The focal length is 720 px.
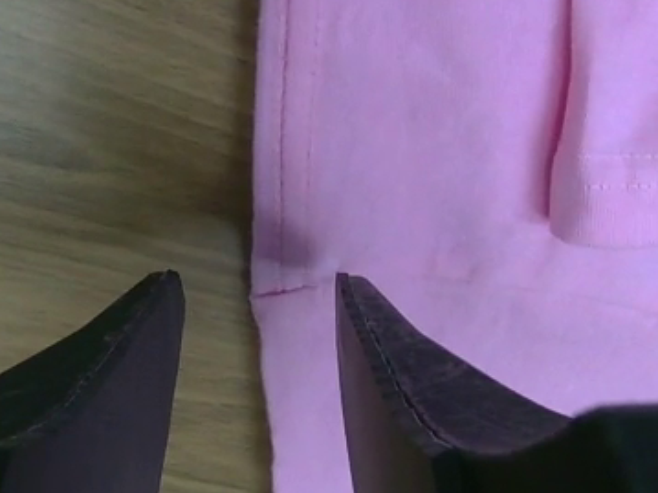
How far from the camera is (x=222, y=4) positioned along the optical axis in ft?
0.459

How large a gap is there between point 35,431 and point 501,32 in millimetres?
123

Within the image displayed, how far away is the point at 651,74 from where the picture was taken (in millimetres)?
156

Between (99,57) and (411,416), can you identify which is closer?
(411,416)

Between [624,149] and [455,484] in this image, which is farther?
[624,149]

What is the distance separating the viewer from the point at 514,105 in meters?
0.161

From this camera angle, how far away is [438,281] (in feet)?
0.608

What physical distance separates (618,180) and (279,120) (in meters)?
0.076

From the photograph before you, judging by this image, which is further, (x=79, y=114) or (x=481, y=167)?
(x=481, y=167)

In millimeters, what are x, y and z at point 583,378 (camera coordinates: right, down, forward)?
(74, 38, 215)

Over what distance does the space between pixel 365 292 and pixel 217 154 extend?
0.050m

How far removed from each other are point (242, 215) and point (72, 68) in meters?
0.050

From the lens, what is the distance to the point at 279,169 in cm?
16.1

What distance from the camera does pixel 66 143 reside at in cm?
14.7

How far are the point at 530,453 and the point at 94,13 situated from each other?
4.85 inches

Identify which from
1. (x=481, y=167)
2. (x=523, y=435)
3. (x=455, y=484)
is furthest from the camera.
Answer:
(x=481, y=167)

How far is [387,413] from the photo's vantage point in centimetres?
8.0

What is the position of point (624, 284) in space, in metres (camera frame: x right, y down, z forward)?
(0.080, 0.010, 0.201)

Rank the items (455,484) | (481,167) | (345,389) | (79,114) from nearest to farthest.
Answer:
(455,484) → (345,389) → (79,114) → (481,167)

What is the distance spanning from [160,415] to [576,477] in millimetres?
98

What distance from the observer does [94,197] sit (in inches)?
6.09

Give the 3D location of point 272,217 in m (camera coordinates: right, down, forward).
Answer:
(-0.013, -0.007, 0.166)

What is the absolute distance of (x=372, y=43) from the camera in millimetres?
148
